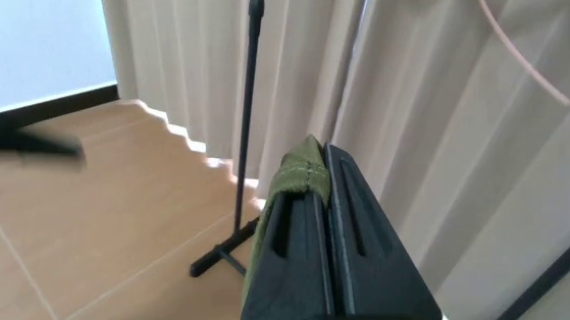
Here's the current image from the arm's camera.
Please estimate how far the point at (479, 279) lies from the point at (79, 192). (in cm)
137.8 cm

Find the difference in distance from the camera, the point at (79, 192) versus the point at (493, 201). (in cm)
50.3 cm

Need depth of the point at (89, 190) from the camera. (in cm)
127.1 cm

